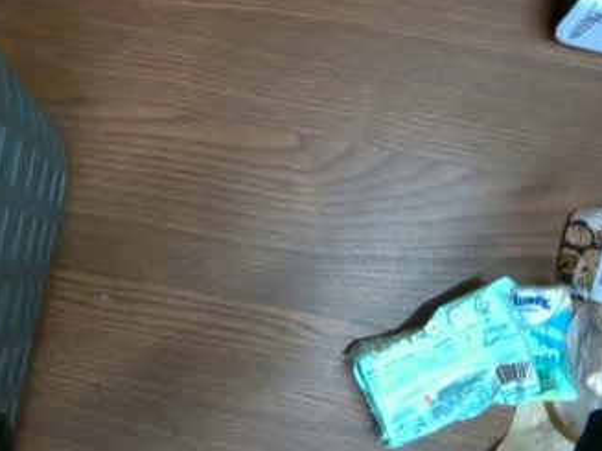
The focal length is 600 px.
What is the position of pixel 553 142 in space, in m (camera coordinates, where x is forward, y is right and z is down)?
(0.437, 0.183, -0.060)

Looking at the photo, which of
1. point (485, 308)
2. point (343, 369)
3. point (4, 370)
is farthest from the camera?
point (343, 369)

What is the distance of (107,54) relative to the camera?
1.392 feet

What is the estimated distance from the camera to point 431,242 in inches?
16.75

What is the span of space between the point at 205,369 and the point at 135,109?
0.618ft

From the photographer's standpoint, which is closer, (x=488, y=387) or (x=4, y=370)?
(x=4, y=370)

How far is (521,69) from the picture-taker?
0.441m

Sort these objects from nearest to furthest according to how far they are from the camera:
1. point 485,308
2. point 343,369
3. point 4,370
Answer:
point 4,370 → point 485,308 → point 343,369

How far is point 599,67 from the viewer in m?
0.445

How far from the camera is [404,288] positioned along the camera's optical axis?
422 mm

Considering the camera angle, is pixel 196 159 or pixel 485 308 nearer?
pixel 485 308

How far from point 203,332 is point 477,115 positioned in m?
0.250

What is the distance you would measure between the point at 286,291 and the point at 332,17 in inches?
7.94

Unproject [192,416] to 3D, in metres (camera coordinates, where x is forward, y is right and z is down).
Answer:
(0.405, -0.074, 0.130)

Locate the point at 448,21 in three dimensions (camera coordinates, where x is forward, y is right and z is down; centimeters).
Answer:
(44.1, 10.8, -15.0)

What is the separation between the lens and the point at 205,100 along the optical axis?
42.5 cm

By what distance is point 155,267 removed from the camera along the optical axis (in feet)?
1.353

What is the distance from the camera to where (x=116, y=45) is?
0.425 meters

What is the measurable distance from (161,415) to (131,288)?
89 millimetres

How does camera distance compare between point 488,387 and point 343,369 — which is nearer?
point 488,387

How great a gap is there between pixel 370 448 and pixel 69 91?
1.072 ft

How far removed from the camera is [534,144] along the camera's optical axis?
0.436 meters

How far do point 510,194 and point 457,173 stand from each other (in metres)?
0.041
